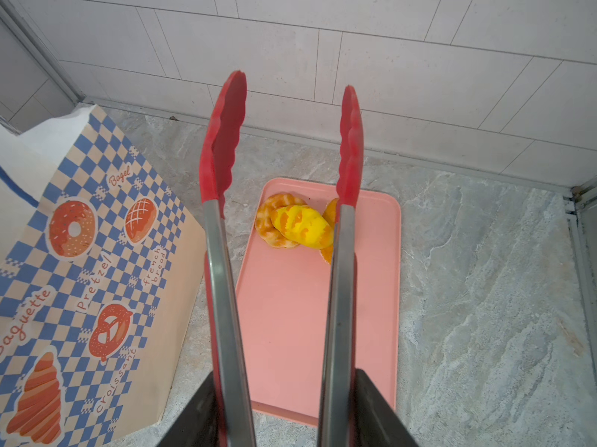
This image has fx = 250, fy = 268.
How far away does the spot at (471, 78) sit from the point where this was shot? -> 42.9 cm
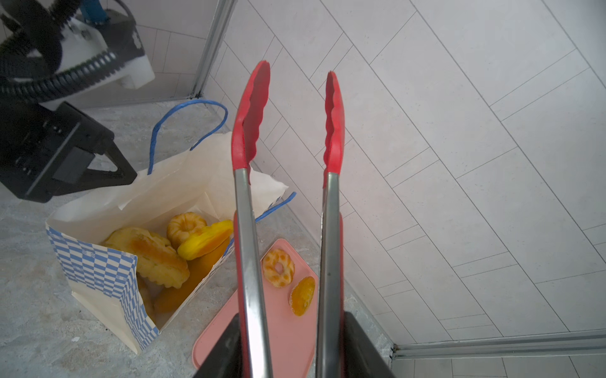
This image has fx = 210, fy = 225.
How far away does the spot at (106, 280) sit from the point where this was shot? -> 27.1 cm
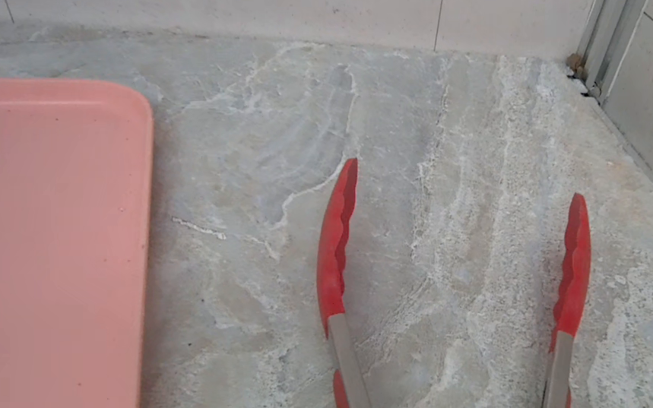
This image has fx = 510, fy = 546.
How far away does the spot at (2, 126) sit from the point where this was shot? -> 30.5 cm
